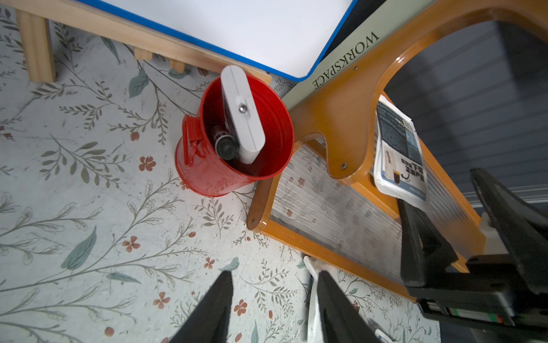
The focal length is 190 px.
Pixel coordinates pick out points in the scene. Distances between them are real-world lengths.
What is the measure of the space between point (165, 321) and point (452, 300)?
254 mm

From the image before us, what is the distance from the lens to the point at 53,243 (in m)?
0.164

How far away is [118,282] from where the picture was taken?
0.182 meters

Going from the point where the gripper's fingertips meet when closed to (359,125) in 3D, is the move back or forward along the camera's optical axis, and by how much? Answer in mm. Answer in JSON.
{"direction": "forward", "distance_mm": 80}

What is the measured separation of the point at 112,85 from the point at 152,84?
4.0 centimetres

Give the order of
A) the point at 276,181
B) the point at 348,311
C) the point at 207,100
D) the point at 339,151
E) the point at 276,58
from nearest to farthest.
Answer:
the point at 348,311, the point at 207,100, the point at 339,151, the point at 276,58, the point at 276,181

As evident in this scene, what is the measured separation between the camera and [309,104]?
0.918ft

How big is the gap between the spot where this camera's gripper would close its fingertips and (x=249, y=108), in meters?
0.097

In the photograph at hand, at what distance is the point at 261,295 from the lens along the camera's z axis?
0.857ft

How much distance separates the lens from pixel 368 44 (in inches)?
8.72

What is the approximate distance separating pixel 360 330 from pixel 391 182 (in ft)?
0.515

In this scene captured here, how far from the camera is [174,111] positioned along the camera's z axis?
0.245 m

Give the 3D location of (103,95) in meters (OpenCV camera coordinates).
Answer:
(-0.182, -0.076, 0.206)

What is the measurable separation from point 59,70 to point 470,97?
0.684m

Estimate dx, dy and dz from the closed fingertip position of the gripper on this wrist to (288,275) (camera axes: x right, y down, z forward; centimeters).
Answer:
(2.2, 9.8, 19.8)

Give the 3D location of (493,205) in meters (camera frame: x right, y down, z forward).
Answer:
(0.153, 0.022, 0.134)

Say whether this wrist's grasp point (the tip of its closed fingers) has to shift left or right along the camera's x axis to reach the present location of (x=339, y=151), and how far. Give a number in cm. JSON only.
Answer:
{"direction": "right", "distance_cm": 6.2}

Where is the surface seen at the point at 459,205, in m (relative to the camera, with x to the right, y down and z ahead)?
(0.351, 0.060, 0.361)

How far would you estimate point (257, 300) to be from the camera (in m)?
0.257

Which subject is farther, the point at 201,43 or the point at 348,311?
the point at 201,43

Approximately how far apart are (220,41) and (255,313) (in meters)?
0.304

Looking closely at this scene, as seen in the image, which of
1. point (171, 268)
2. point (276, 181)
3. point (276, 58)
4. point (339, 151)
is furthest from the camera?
point (276, 181)

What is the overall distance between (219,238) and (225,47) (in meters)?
0.207

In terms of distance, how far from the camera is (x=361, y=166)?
15.5 centimetres

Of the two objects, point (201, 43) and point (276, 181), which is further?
point (276, 181)

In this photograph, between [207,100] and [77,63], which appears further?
[77,63]

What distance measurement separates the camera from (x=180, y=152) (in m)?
0.224
